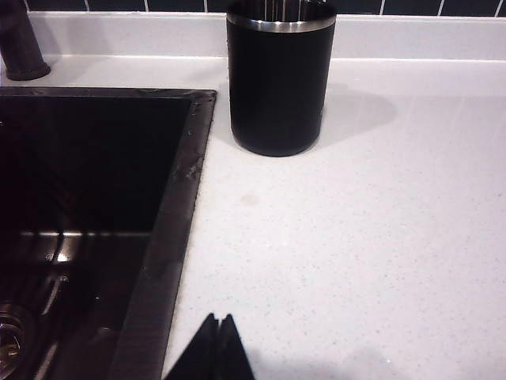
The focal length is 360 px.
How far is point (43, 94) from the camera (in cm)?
39.0
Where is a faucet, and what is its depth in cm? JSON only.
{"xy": [23, 47], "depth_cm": 41.8}
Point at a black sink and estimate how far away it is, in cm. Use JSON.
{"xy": [87, 198], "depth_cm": 47.0}
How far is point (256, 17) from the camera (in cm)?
30.7
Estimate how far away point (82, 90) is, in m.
0.397
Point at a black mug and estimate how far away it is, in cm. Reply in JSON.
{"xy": [277, 74], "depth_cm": 26.9}
